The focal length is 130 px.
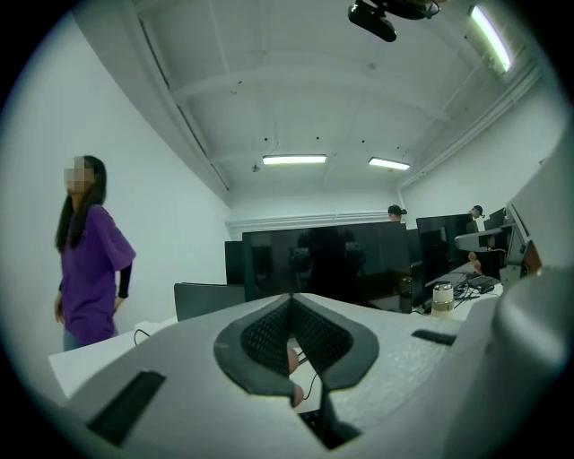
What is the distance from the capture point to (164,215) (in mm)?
1238

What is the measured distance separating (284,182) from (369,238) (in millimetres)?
3601

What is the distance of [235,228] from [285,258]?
10.814 ft

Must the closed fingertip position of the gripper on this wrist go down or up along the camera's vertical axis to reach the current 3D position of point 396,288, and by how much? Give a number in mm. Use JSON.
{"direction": "down", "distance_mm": 163}

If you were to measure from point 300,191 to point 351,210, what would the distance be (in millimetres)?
1520

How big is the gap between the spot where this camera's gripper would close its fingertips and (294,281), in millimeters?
328

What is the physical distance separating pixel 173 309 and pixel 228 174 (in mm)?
3244

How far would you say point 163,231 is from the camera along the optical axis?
1210mm

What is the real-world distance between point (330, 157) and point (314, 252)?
317.3 cm

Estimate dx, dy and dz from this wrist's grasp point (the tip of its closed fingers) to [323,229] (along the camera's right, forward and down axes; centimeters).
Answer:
(10.8, 33.1, -4.6)

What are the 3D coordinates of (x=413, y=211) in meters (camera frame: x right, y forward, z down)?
(3.715, 3.183, -0.494)

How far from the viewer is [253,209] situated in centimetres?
359.0

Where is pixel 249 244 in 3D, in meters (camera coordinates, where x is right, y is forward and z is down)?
(-0.131, 0.448, 0.057)

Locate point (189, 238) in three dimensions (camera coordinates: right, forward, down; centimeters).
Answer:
(-142.3, 169.6, 16.3)

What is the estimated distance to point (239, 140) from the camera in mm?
2399

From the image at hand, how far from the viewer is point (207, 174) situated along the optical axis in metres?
2.611

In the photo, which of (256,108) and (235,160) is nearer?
(256,108)

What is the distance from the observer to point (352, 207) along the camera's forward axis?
3629mm

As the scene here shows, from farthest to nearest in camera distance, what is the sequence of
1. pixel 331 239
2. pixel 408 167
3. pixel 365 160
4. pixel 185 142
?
pixel 365 160
pixel 408 167
pixel 185 142
pixel 331 239

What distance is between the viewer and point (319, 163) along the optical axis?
3.163 meters

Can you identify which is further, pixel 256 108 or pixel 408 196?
pixel 408 196

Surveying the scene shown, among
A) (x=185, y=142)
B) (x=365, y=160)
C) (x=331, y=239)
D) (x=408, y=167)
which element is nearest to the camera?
(x=331, y=239)

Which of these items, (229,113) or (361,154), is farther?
(361,154)

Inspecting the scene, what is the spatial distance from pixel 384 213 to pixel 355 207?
0.842 m

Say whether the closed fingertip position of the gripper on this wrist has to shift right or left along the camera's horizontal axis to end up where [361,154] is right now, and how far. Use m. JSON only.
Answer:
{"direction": "right", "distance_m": 1.694}

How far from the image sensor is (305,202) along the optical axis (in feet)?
11.948

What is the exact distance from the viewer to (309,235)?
1.448ft
